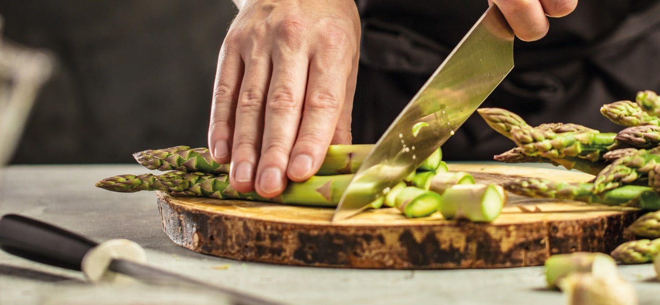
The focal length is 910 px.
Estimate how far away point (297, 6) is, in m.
0.590
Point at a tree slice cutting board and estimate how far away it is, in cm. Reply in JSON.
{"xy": [398, 233], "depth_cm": 45.2}
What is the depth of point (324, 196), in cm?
49.6
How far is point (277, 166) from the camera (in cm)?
50.7
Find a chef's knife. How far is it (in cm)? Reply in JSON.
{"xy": [435, 112], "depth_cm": 52.6}
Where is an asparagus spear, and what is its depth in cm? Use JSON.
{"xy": [223, 188], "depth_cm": 52.2}
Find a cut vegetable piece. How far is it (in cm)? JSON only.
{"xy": [579, 265], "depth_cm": 40.7}
